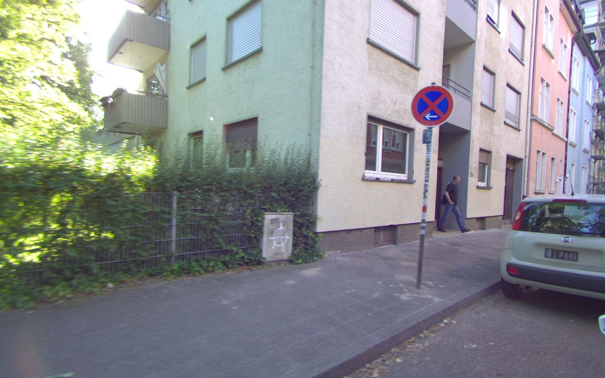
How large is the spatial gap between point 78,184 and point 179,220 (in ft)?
4.26

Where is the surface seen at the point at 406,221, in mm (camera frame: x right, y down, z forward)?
(2681, 804, 8105)

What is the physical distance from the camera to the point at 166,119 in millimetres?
11833

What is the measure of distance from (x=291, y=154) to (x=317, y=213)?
1289 mm

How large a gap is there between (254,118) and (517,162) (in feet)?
43.0

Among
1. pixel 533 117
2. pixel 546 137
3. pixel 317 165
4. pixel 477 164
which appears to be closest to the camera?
pixel 317 165

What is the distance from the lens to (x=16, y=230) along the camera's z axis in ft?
10.5

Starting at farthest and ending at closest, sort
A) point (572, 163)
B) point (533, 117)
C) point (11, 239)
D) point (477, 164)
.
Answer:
point (572, 163) → point (533, 117) → point (477, 164) → point (11, 239)

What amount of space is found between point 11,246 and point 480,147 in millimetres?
12431

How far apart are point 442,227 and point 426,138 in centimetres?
357

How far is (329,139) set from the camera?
5.98 meters

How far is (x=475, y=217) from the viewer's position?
1163 cm

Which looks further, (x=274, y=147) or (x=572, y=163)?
(x=572, y=163)

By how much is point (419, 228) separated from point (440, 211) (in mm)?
2124

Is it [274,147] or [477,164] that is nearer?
[274,147]

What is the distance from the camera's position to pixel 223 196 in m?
4.76

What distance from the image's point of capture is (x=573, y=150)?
912 inches

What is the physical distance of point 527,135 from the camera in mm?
14648

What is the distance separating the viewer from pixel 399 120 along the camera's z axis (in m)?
7.60

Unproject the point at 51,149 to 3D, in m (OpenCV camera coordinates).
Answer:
(-2.78, -0.42, 3.55)

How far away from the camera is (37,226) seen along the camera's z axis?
3432 mm

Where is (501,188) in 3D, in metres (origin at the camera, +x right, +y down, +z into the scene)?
(8.20, 0.00, 12.96)

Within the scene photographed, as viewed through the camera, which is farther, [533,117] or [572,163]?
[572,163]
